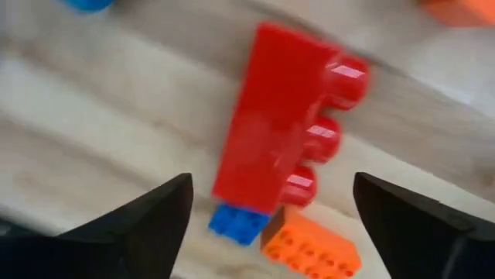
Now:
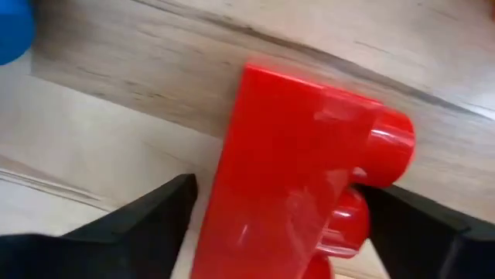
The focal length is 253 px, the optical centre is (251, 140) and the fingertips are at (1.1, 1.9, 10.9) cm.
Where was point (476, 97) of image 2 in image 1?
[407, 62]
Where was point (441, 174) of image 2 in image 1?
[386, 119]
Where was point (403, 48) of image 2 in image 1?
[358, 22]
